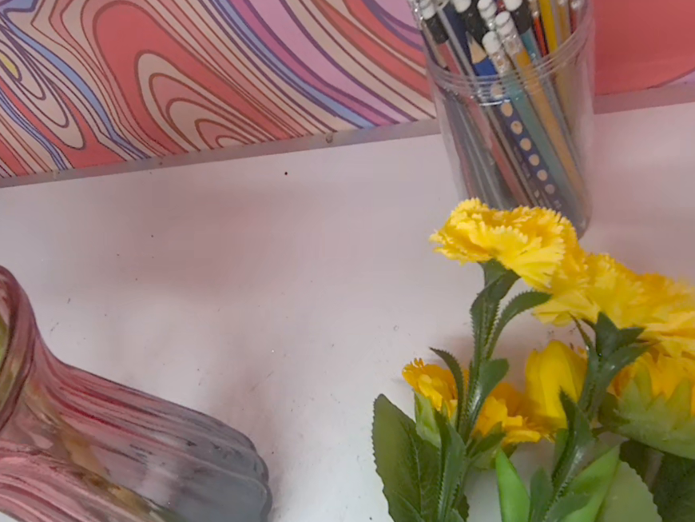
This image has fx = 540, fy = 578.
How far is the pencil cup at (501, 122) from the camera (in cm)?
30.2
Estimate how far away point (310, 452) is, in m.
0.37
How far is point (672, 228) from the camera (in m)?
0.35
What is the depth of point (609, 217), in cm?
36.8
